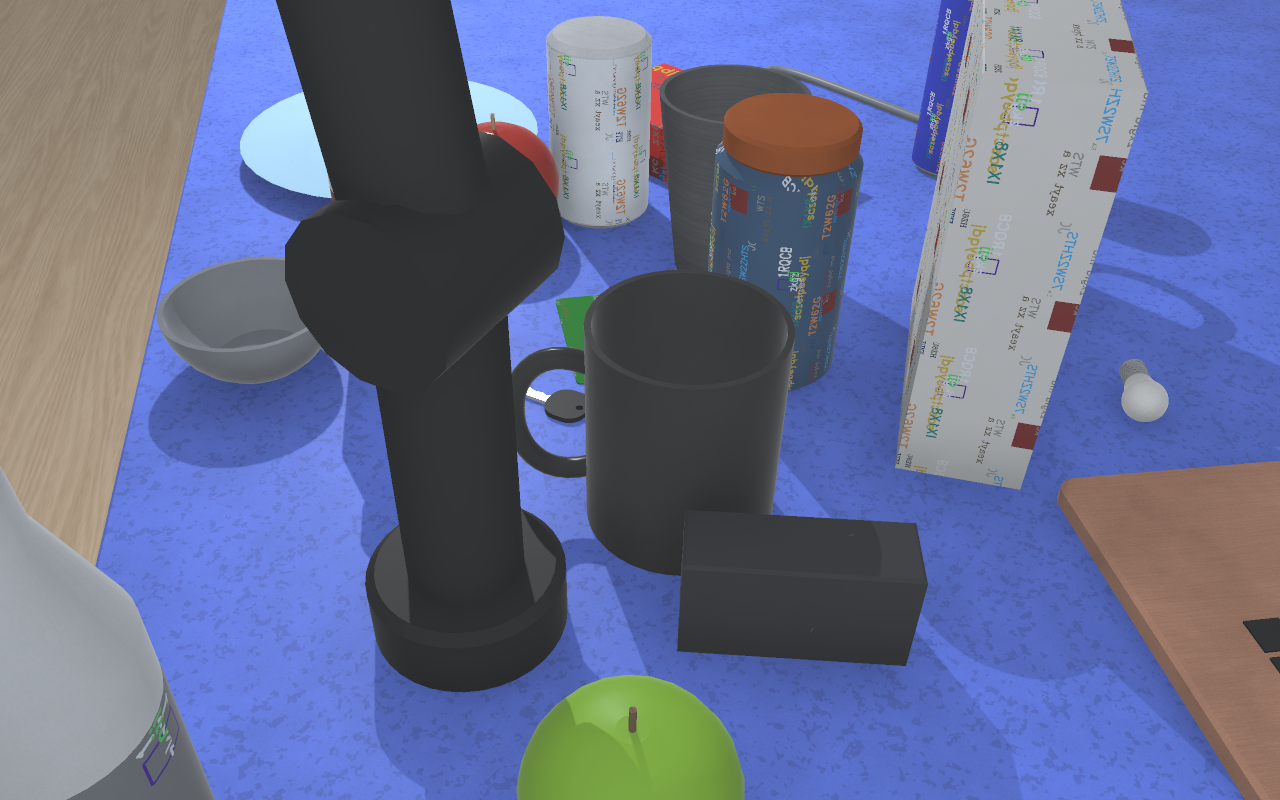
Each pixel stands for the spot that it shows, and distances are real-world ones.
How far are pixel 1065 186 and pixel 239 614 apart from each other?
38.5cm

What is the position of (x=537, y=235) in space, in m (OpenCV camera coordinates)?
(-0.033, -0.053, 0.350)

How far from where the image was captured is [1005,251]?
45.7 cm

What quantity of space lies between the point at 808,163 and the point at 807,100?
56 millimetres

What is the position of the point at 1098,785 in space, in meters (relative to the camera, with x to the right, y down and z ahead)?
(0.171, 0.144, 0.404)

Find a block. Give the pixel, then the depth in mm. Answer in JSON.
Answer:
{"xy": [800, 587], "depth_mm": 419}

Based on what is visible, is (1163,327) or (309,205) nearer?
(1163,327)

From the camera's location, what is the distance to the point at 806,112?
529 millimetres

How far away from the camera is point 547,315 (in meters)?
0.64

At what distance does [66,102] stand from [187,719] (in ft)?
8.61

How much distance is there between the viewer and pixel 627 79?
663mm

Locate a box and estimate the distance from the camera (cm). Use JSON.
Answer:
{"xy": [1014, 229], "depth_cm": 45.0}

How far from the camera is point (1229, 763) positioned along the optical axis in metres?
0.41

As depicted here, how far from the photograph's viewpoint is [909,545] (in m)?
0.43

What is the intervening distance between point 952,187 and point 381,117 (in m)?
0.27

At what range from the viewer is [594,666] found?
1.453 ft

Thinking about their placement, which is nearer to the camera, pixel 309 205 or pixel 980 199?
pixel 980 199

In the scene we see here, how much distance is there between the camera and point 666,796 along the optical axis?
0.33m

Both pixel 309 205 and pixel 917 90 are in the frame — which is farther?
pixel 917 90
